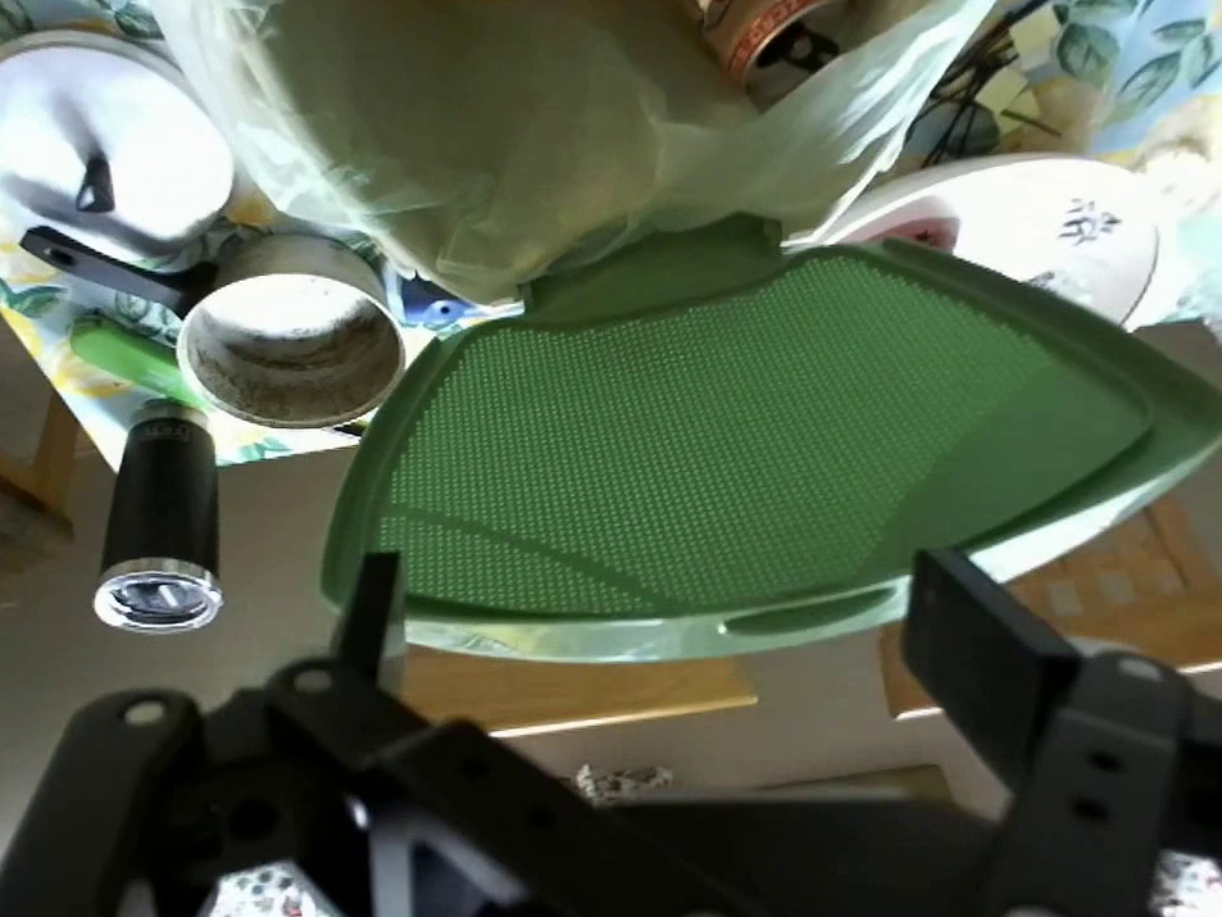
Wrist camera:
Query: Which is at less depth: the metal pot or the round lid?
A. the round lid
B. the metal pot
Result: A
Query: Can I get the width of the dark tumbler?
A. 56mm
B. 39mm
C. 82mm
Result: C
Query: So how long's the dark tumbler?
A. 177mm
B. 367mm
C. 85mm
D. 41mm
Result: A
